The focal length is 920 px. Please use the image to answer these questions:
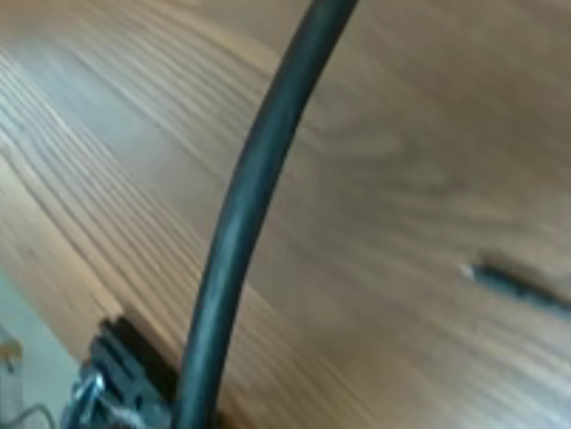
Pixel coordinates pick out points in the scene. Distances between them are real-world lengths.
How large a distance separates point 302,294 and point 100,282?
17.1 cm

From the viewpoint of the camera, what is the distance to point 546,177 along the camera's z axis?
0.414 meters

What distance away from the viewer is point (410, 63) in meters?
0.453

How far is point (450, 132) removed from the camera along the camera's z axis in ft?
1.452

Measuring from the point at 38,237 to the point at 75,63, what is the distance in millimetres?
130

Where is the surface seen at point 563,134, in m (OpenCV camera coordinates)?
(0.118, -0.035, 0.408)

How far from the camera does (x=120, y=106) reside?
589 millimetres

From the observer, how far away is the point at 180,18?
550 millimetres

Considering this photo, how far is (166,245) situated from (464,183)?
209 millimetres

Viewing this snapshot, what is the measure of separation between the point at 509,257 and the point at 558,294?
0.026m

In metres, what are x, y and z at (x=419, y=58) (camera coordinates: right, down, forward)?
(0.063, -0.076, 0.449)

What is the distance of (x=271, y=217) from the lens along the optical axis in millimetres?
516

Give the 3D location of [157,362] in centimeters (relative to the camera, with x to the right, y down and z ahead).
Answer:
(-8.0, 9.0, 57.2)

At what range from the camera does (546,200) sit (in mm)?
415

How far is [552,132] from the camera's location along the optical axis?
41.1 centimetres

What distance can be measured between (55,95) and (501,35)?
33.5 centimetres

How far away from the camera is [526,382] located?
0.429m
